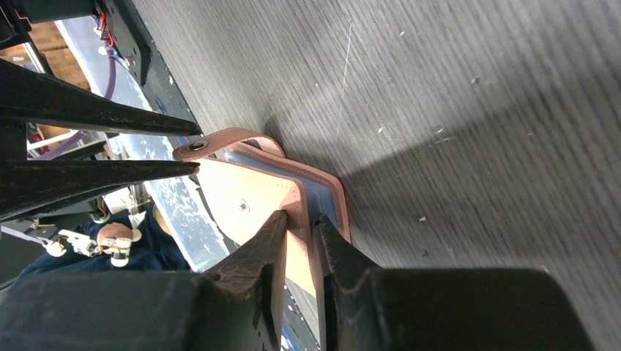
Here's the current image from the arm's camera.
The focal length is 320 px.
* **deeper of pixel x=570, y=151 and pixel x=164, y=163:** pixel x=164, y=163
* **farthest of pixel x=150, y=23 and pixel x=392, y=222:** pixel x=150, y=23
* **measured distance pixel x=392, y=222 to pixel x=164, y=163:** 3.9 in
* **front-most of pixel x=343, y=217, pixel x=47, y=197:** pixel x=47, y=197
